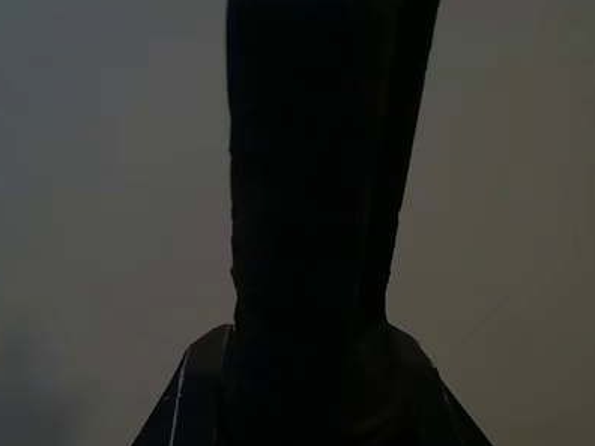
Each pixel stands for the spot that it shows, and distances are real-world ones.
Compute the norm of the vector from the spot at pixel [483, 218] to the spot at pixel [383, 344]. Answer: 28.2 cm
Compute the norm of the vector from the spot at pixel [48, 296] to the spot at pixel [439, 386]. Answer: 28.2 cm
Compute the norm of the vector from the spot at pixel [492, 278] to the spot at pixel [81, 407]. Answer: 25.8 cm
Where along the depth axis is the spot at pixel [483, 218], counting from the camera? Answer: 34.0 cm
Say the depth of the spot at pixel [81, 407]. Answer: 36.5 cm
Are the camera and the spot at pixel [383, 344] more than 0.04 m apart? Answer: Yes
